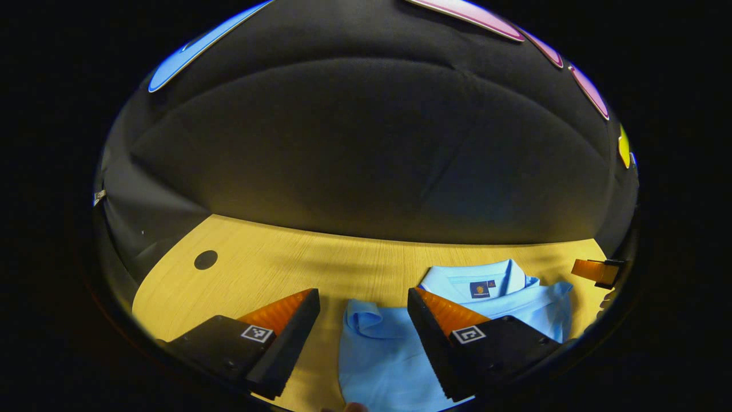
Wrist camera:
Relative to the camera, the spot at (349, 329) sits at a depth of 15 cm.
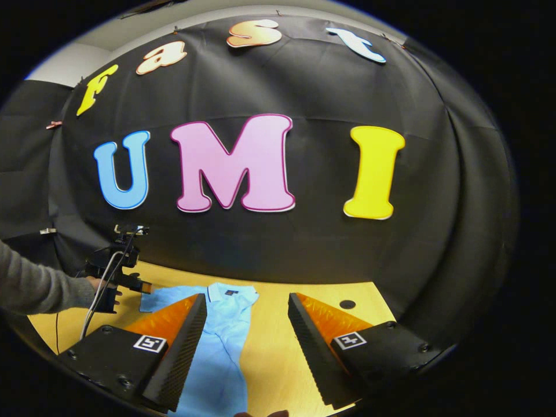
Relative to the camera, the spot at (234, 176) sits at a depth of 50 cm.
